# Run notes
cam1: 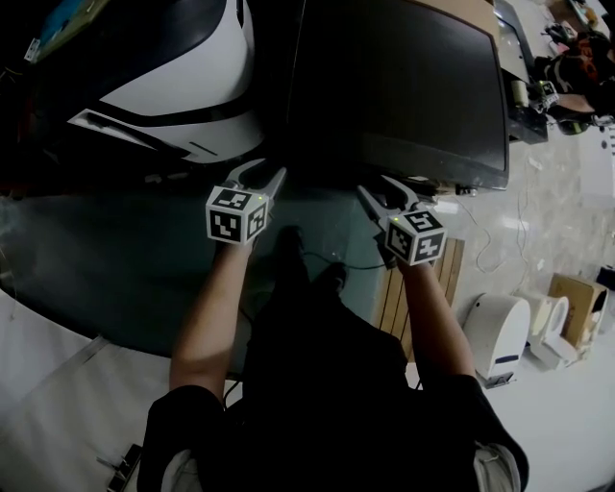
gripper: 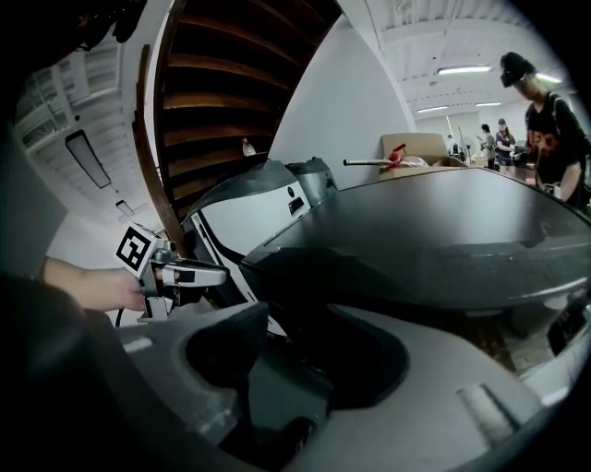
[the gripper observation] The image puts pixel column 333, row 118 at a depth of 115.4 centimetres.
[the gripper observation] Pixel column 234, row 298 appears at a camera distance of 74.8 centimetres.
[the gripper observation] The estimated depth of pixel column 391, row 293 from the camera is 10.4 centimetres.
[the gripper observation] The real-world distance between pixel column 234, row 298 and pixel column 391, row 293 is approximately 84.8 centimetres.
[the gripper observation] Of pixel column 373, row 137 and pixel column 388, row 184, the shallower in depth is pixel column 388, row 184.
